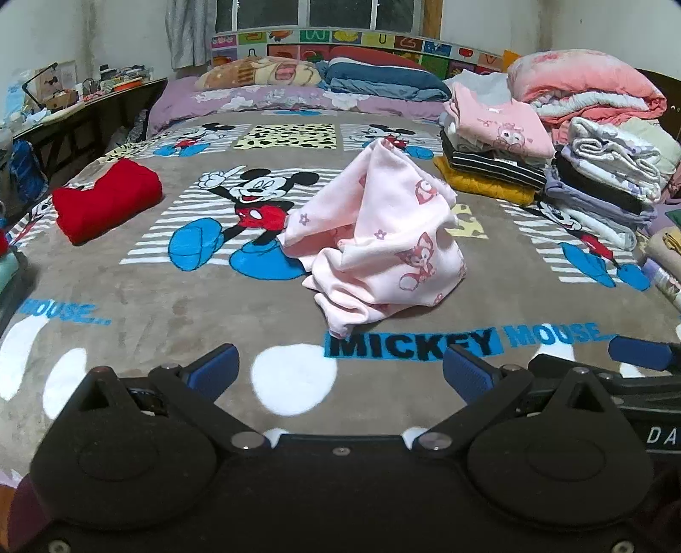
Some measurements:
Operator: how wide the pink garment at pixel (x=377, y=248) is? No need to be exact.
Robot: about 7 inches
Operator: Depth estimate for the red garment at pixel (x=131, y=187), please. No need to be exact.
Robot: about 17 inches
